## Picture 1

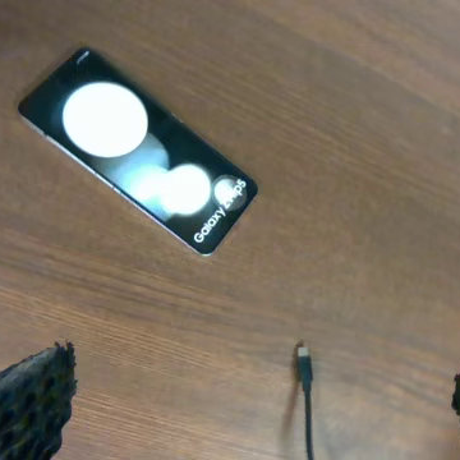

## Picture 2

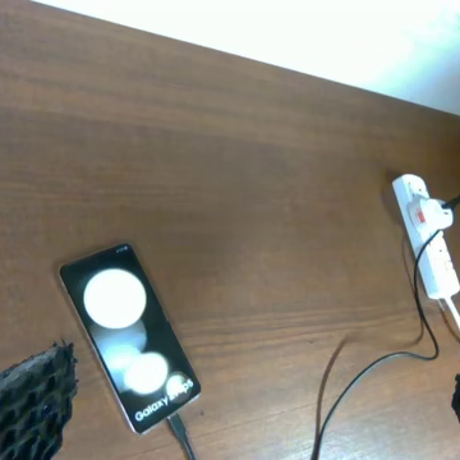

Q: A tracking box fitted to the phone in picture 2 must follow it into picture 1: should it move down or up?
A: Up
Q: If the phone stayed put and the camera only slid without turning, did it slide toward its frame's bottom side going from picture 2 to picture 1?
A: Yes
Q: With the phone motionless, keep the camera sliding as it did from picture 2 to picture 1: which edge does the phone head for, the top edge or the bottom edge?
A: The top edge
